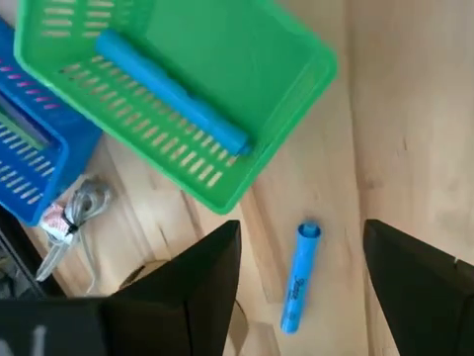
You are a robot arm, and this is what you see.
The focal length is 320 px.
<question>What is the depth gap between the gripper fingertips and the blue marker, along the approach direction only?
a) 4.6 in
b) 10.0 in
c) 6.8 in</question>
<answer>a)</answer>
<question>Measure how far the blue marker sits above or below the gripper's centerline in the wrist view.
a) 4.2 in down
b) 4.2 in up</question>
<answer>a)</answer>
